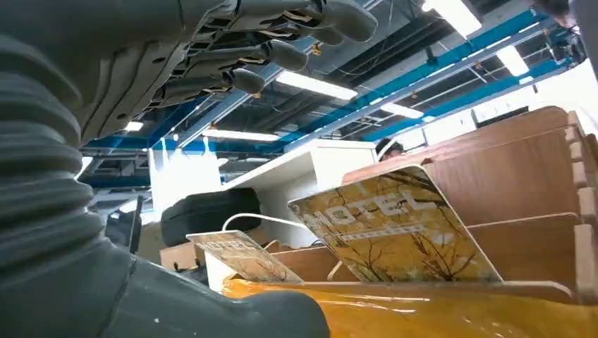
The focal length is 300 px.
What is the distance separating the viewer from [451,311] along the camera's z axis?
0.095m

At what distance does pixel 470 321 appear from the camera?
9.1cm

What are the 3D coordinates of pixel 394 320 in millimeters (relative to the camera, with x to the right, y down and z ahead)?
(32, 53, 109)

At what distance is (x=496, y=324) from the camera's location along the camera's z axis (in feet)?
0.282

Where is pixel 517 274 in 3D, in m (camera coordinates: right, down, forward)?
(0.081, 0.039, 0.115)

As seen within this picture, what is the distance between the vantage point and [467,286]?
0.308ft

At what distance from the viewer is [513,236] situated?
0.116 m

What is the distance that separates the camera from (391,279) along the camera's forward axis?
0.115m

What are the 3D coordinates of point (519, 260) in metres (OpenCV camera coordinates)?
(0.081, 0.033, 0.115)

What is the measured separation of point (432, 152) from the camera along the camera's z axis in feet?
0.820

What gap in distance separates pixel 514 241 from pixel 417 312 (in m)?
0.049

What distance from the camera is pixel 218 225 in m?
0.722

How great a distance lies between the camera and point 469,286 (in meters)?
0.093

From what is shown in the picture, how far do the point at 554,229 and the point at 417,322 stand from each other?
0.197ft
